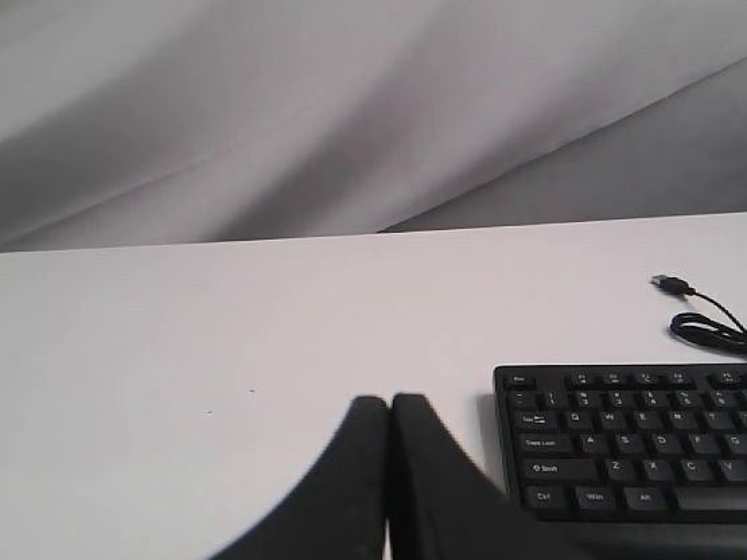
[INFO] range to the keyboard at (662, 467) from gripper tips: 27 cm.
